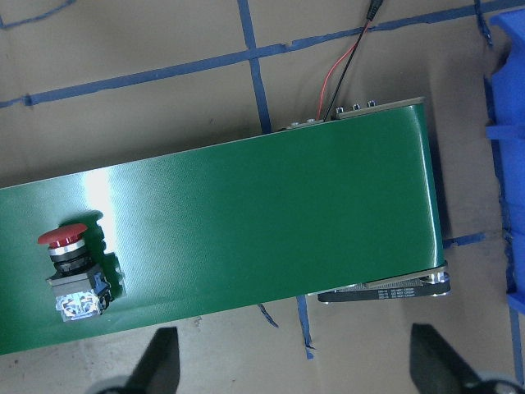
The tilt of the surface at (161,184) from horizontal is 1 deg.
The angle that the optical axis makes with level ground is 81 deg.
